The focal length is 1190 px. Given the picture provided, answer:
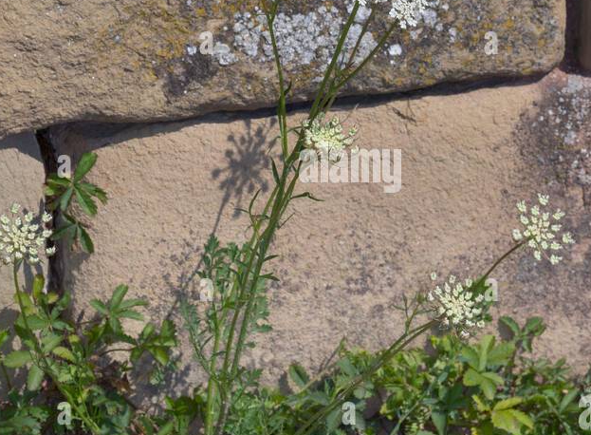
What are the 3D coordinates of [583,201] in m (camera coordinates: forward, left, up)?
(3.17, -0.77, 0.04)

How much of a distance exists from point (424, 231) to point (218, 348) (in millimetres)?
622

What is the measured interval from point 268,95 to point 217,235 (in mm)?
394

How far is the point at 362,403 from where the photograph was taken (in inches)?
120

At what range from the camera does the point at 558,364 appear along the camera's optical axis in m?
3.18

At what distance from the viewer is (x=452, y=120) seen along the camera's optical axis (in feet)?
10.1

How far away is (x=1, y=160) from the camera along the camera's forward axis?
117 inches

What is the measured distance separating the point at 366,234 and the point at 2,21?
1050mm

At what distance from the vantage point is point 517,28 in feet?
9.90

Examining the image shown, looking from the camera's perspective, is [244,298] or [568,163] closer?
[244,298]

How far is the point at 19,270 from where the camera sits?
308 centimetres

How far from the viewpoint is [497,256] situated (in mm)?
3194

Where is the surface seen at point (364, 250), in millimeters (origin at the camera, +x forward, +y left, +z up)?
(3136, -183, -86)

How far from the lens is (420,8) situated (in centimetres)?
243

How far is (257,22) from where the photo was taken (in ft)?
9.50

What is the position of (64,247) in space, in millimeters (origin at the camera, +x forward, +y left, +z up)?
(3095, 593, -77)

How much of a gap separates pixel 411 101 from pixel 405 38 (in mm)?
180

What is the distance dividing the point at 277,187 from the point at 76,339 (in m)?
0.72

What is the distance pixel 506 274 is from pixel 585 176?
13.3 inches
